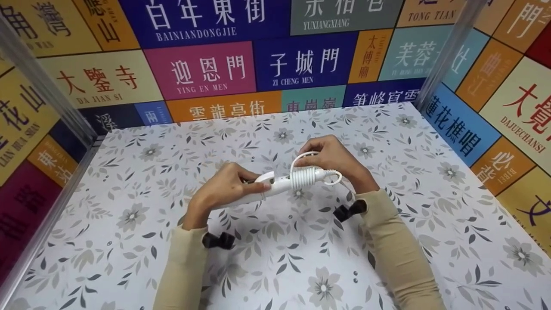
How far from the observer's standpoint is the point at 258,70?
71.8 cm

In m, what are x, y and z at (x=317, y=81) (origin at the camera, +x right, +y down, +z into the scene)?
(0.161, -0.262, 0.768)

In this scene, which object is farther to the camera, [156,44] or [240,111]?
[240,111]

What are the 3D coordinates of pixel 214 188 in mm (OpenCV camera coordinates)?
(-96, 52, 392)

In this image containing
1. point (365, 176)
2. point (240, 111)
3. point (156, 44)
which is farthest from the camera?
point (240, 111)

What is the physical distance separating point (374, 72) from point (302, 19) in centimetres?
31.5

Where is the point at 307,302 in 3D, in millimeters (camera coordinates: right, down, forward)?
(71, 273, 432)

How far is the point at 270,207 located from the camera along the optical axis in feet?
1.88

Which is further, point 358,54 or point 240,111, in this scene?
point 240,111

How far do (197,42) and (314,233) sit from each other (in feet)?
1.95

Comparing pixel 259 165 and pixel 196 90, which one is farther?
pixel 196 90

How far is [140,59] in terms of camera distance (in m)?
0.66

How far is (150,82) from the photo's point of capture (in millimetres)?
712

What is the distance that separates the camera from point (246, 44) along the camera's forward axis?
65.9 cm

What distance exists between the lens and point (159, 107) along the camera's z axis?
0.78m

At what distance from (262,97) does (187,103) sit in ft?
0.85

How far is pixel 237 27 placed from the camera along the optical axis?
618 mm

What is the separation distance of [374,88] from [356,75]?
0.10 m

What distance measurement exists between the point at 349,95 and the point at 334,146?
0.45 metres

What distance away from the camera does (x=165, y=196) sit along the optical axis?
24.11 inches

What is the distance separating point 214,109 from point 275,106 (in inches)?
8.61

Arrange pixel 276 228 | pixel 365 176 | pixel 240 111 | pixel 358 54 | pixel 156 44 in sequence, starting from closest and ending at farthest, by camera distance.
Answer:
pixel 365 176 < pixel 276 228 < pixel 156 44 < pixel 358 54 < pixel 240 111

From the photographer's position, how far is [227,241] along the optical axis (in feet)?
1.37
